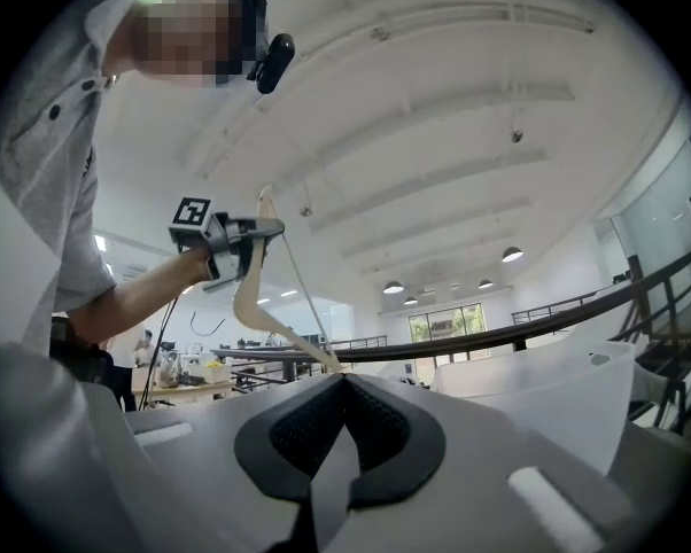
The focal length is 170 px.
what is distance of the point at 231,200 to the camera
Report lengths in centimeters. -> The estimated depth of the point at 231,200 from the camera is 250.8 cm.
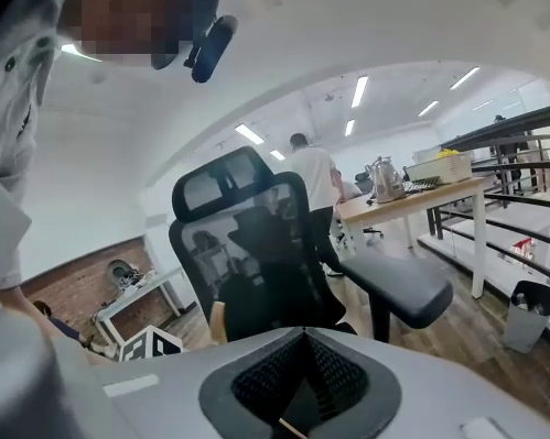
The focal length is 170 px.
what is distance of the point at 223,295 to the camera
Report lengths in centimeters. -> The estimated depth of the point at 223,295 from the camera is 53.6 cm.
